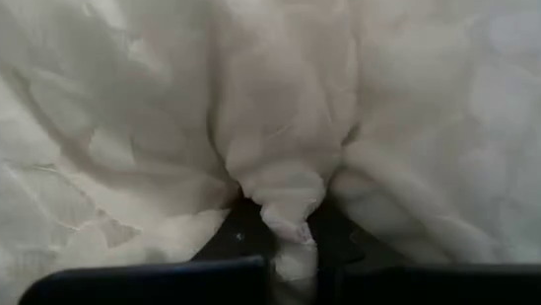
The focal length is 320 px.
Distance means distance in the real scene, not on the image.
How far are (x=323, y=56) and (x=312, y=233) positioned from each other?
0.196 feet

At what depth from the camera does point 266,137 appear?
0.10m

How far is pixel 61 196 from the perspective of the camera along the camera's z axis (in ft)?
0.34

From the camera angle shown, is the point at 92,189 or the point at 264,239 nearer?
the point at 264,239

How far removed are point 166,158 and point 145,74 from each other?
28 millimetres

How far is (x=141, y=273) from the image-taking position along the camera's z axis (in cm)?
3.5

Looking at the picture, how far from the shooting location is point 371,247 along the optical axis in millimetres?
66

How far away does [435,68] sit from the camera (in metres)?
0.11

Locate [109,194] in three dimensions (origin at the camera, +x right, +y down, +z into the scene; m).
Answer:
(-0.054, 0.014, 0.106)

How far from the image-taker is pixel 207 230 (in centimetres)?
9.5

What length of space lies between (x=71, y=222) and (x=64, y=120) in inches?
1.34

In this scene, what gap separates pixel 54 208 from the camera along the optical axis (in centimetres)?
10.2

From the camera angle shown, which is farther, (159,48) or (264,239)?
(159,48)

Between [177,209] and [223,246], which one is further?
[177,209]

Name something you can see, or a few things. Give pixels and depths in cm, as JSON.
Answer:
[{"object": "white garment", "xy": [263, 96], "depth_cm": 9.7}]

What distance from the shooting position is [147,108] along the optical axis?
105 mm

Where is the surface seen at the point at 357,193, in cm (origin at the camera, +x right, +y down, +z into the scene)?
(2.8, 1.3, 10.6)
